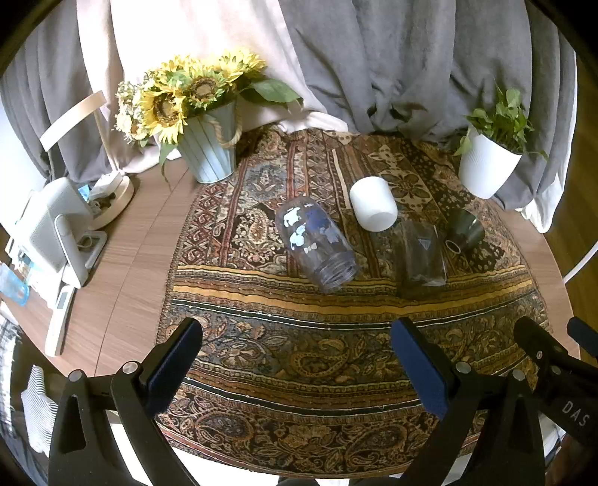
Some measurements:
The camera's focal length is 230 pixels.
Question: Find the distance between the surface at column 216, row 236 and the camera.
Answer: 36.9 cm

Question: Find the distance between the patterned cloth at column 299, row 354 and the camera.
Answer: 24.8 cm

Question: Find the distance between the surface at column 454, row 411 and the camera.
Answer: 4.3 cm

